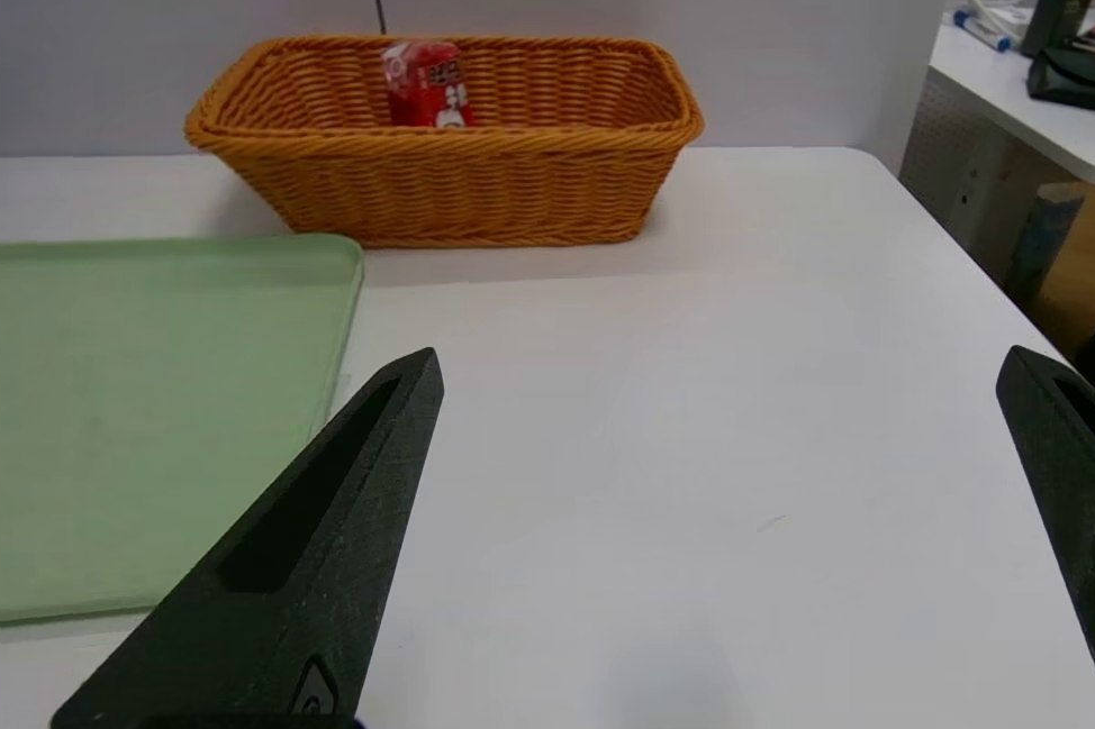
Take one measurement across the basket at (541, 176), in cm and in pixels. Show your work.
Real size ≈ 26.7 cm
Edges: (190, 141), (688, 141)
Size in pixels = 688 - 190 = 498 px
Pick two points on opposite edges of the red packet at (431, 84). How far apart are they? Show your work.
Real size ≈ 4.9 cm
Edges: (388, 91), (461, 80)
Size in pixels = √((461 - 388)² + (91 - 80)²) = 74 px
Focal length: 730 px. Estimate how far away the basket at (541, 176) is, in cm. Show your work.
Distance = focal length · real size / size in pixels = 730 · 26.7 / 498 = 39.1 cm
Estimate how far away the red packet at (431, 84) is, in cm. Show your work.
Distance = focal length · real size / size in pixels = 730 · 4.9 / 74 = 48.3 cm
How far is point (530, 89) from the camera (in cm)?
54.8
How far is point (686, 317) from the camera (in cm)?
42.8
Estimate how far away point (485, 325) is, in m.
0.412
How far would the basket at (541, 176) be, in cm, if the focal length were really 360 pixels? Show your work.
Distance = focal length · real size / size in pixels = 360 · 26.7 / 498 = 19.3 cm
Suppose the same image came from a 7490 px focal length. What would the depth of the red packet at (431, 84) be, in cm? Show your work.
Distance = focal length · real size / size in pixels = 7490 · 4.9 / 74 = 496.0 cm
